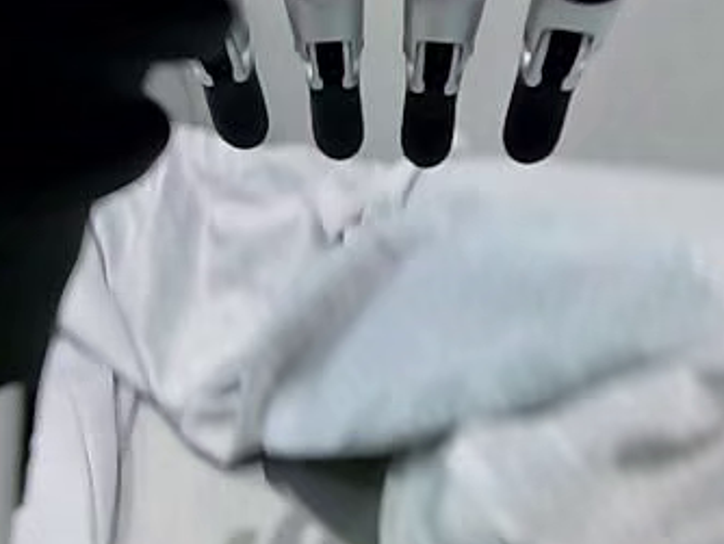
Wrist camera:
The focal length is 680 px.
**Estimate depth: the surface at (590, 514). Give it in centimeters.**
20.0 cm

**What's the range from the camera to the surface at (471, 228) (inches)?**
11.1 in

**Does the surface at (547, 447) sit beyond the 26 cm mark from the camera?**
nope

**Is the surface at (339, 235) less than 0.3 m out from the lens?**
nope

